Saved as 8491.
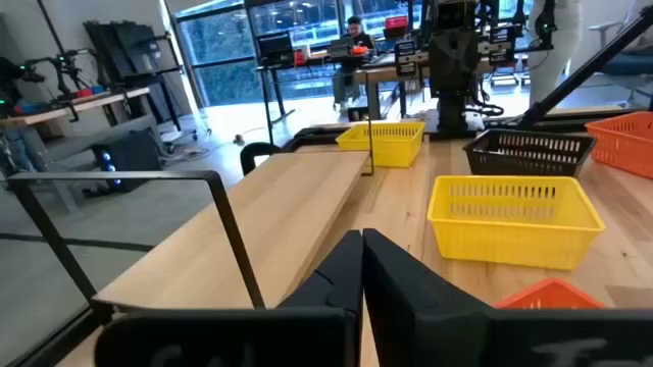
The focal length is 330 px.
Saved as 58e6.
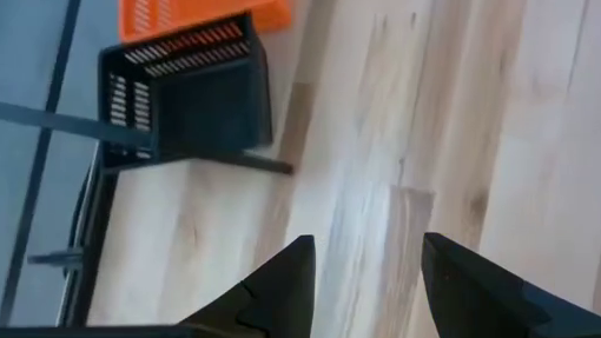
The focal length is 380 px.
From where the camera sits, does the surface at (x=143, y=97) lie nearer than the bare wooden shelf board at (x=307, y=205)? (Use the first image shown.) nope
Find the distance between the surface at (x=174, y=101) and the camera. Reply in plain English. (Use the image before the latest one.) The surface at (x=174, y=101) sits about 4.24m away.
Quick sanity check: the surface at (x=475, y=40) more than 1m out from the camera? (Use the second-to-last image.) nope
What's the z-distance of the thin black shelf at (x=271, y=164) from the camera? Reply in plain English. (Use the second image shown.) Roughly 0.34m.
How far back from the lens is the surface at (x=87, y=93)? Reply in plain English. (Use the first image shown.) The surface at (x=87, y=93) sits about 3.00m away.
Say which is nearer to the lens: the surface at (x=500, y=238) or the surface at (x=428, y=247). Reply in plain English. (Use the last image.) the surface at (x=428, y=247)
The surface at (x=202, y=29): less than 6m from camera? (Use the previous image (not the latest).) yep
